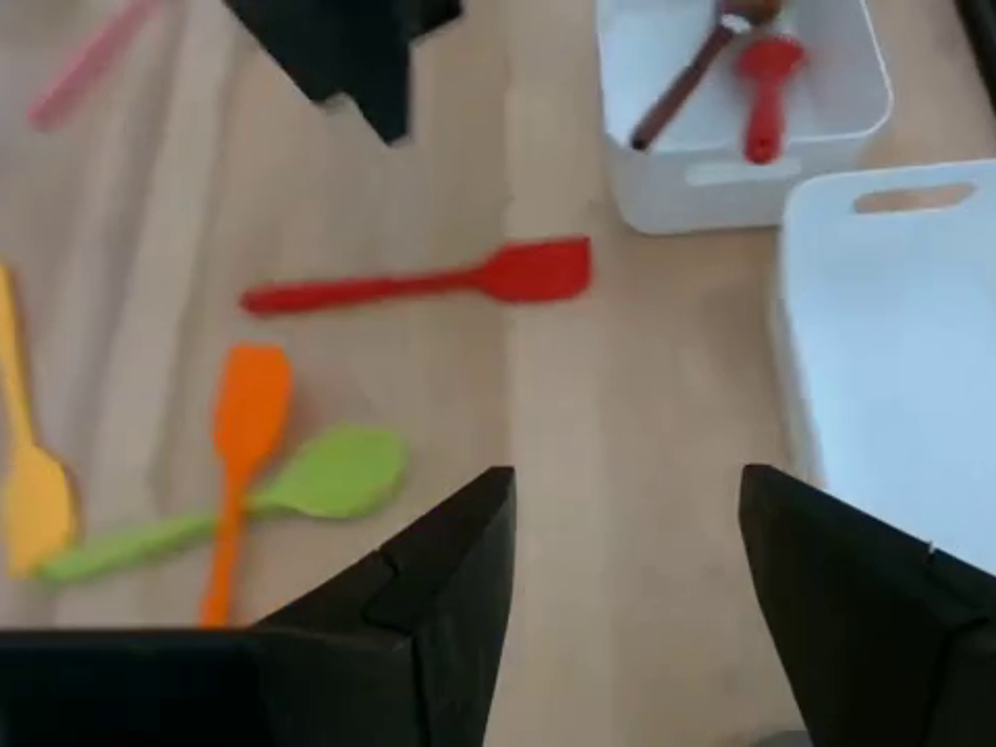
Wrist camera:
Name the horizontal side of the red spoon located at 766,84, as seen in the picture, where the gripper is. -> left
gripper needs to avoid the empty white tray located at 932,353 — move left or right? -> left
Image-space vertical direction needed to move the empty white tray located at 932,353 onto the red spoon located at 766,84: up or down? -> up
